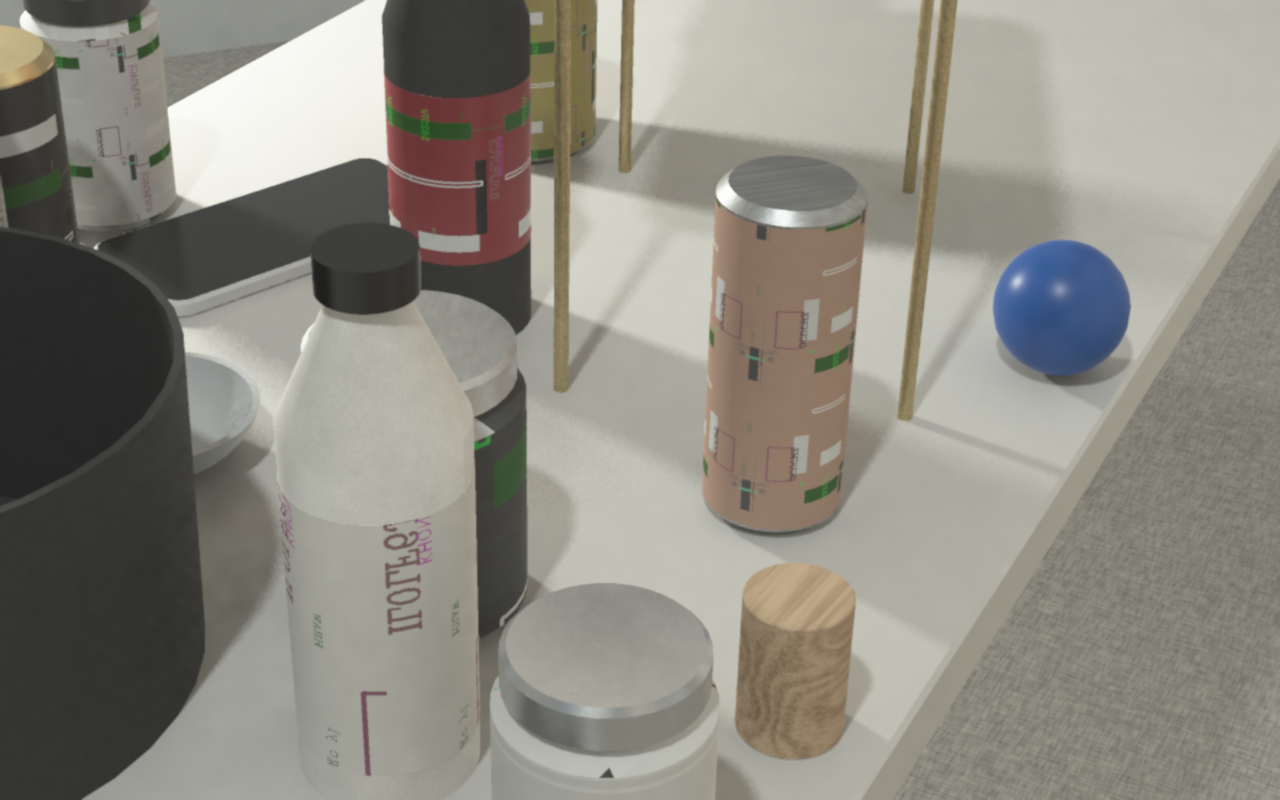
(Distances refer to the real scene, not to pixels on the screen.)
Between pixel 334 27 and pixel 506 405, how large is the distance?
1.892 ft

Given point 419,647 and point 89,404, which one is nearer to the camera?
point 419,647

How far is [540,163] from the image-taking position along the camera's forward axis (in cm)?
104.6

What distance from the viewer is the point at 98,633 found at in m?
0.623

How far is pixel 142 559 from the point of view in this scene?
633mm

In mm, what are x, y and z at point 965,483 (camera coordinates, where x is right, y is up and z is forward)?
(127, -32, 809)

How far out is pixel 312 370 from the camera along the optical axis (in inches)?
22.83

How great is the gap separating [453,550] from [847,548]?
0.210 metres

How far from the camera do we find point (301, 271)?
36.88 inches

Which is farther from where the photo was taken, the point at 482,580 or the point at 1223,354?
the point at 1223,354

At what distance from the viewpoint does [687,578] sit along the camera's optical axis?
751 mm

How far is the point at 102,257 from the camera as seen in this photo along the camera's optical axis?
706 mm

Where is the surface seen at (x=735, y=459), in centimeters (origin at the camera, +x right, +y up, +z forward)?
(3.5, -2.2, 76.0)

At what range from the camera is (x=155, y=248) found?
3.091 feet

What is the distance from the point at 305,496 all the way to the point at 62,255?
7.17 inches

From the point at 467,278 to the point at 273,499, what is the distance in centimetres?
13.9

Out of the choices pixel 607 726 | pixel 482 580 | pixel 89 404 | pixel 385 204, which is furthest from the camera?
pixel 385 204
